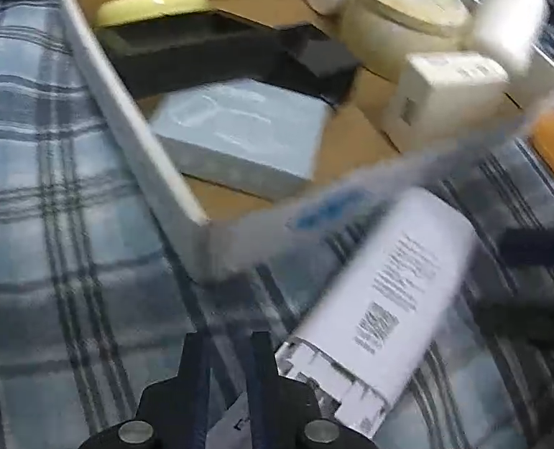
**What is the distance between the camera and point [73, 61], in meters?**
0.198 m

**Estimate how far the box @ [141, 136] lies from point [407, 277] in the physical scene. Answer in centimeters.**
9.7 cm

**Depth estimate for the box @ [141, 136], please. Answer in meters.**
0.127 m

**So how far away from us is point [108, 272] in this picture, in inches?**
5.7 in

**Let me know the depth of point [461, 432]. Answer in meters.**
0.130 m

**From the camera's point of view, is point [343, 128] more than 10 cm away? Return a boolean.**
true

